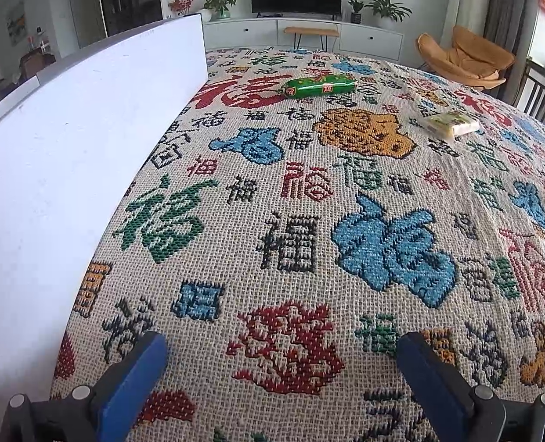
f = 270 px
### Tell me the distance between the camera and the green snack roll @ (318,85). Answer in a sentence.
That's 26.3 cm.

### Need the closer of the TV cabinet @ (304,34) and the spot at (207,258) to the camera. Answer in a sentence.
The spot at (207,258) is closest.

### What's the range from the camera to the patterned tablecloth @ (299,227)? Answer in a sentence.
The camera is 15.0 cm from the patterned tablecloth @ (299,227).

### What's the distance from my viewpoint to the pale yellow snack packet @ (453,124)? Tell me briefly.
Somewhere near 22.0 cm.

